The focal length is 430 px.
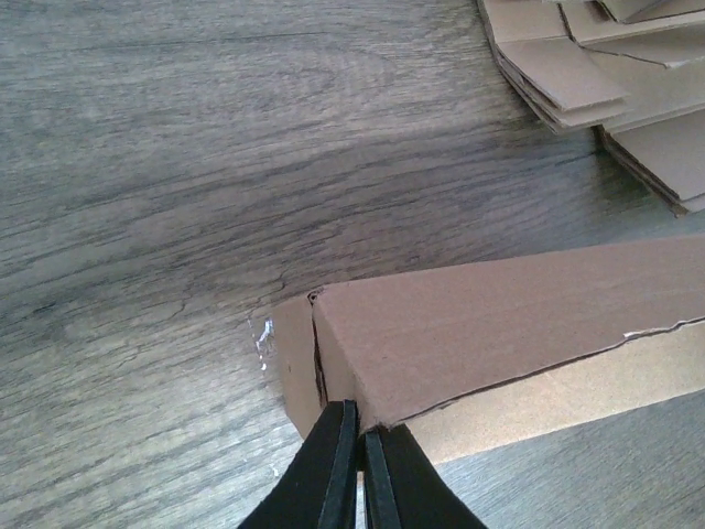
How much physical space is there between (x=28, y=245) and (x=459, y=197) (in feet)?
0.67

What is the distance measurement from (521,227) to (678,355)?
136mm

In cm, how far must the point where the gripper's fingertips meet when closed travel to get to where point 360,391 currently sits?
1.2

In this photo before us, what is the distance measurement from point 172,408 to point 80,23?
175 millimetres

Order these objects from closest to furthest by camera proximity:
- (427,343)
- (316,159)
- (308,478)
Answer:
(308,478) → (427,343) → (316,159)

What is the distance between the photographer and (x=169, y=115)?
0.20 metres

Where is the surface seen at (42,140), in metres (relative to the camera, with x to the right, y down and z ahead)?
(-0.133, -0.054, 0.181)

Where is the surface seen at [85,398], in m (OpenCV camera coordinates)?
(-0.111, 0.053, 0.175)

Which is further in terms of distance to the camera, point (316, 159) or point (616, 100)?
point (616, 100)

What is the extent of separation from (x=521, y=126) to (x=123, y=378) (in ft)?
0.81

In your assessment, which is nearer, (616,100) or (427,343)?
(427,343)

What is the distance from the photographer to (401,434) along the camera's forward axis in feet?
0.24

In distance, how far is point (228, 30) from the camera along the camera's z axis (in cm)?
20.9

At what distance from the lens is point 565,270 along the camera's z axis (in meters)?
0.13

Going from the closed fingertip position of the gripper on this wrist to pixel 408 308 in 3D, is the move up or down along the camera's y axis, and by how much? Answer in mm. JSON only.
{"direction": "up", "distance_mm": 25}

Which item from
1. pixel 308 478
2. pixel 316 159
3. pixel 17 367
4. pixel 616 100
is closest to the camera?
pixel 308 478

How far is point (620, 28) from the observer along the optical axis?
0.874ft

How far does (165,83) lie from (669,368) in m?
0.22

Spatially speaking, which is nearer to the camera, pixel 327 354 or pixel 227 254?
pixel 327 354

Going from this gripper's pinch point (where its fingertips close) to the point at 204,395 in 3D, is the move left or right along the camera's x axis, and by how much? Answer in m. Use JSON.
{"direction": "left", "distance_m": 0.067}

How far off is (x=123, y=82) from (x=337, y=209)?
112 millimetres

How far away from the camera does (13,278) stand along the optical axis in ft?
0.56

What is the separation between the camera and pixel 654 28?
0.27 metres

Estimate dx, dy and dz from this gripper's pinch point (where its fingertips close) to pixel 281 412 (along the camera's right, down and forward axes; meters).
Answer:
(-0.035, 0.031, 0.102)

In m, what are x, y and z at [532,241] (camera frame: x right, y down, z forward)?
(0.101, -0.015, 0.246)

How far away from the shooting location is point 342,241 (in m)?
0.21

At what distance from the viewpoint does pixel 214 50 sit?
0.21 metres
